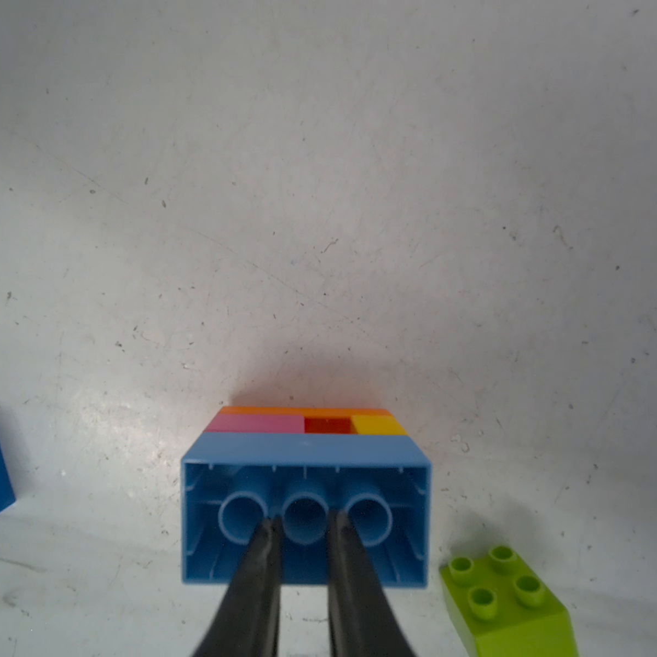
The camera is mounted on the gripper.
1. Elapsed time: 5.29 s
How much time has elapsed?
5.29 s
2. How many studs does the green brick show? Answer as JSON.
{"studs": 4}
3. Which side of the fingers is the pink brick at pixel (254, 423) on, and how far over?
Roughly 1.7 cm left for the pink brick at pixel (254, 423).
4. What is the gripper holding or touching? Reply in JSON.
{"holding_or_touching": "blue brick"}
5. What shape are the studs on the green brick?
The studs are round.
